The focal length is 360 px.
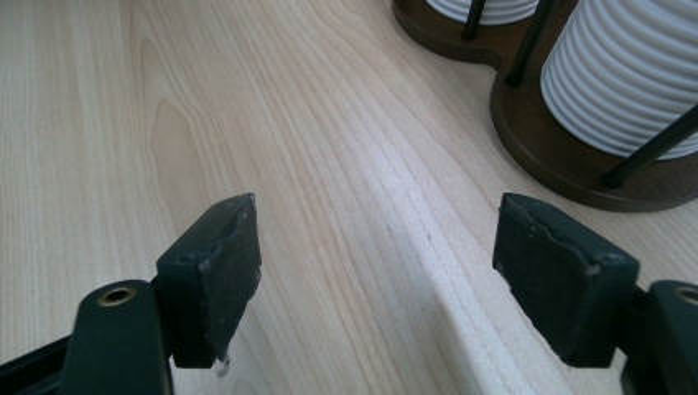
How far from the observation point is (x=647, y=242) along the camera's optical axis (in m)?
0.15

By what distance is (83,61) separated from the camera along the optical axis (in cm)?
22.8

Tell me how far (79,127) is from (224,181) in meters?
0.10

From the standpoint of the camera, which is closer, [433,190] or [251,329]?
[251,329]

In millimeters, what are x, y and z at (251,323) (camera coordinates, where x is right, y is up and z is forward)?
(-40, -52, 147)

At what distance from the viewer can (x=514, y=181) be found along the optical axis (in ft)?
0.54

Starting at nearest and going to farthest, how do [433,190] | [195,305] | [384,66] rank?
[195,305], [433,190], [384,66]

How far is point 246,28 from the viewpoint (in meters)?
0.23

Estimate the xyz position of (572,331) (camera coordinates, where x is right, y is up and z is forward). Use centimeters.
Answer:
(4.4, -2.6, 7.0)

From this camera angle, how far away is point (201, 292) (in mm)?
67

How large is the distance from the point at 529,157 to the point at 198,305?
148 millimetres

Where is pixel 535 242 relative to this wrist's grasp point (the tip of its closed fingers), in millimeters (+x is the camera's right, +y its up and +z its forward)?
(34, -4, -32)

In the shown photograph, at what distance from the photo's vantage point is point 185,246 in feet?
0.24

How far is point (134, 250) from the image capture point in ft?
0.55

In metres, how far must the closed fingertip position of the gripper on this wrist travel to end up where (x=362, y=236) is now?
0.05

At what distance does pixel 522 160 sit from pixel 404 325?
0.302 ft

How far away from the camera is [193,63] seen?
218 mm

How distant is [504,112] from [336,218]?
0.09 metres

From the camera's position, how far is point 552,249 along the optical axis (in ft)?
0.24

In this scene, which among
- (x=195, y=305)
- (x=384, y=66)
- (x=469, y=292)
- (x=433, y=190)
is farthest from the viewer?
(x=384, y=66)

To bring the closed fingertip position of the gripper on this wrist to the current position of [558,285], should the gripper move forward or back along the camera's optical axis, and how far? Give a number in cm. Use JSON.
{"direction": "back", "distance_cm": 3.9}

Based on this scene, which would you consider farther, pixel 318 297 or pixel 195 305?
pixel 318 297

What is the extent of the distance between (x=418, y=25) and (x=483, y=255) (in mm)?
132

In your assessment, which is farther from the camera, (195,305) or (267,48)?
(267,48)

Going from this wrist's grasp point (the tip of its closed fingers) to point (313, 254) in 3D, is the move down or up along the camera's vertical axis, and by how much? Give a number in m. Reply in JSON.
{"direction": "down", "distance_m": 0.019}

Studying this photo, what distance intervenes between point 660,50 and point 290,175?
5.79 inches

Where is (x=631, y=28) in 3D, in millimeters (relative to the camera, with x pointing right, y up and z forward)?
(93, 55, 117)
